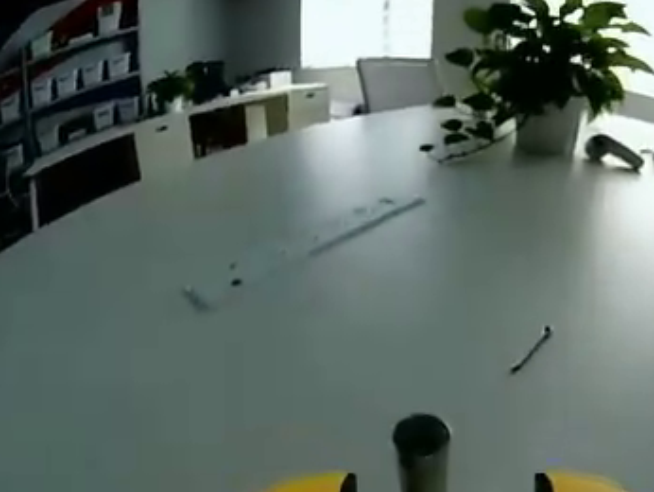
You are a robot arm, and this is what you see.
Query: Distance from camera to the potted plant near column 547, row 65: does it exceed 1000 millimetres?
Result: no
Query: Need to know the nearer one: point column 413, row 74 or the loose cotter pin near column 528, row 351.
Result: the loose cotter pin near column 528, row 351
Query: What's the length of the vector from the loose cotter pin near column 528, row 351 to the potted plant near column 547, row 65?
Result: 609 millimetres
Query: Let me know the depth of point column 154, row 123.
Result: 2420 millimetres
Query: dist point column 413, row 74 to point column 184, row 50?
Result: 4091 millimetres
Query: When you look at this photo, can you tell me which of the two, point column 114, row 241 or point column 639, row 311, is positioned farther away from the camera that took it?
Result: point column 114, row 241
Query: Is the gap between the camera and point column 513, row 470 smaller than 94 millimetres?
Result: no
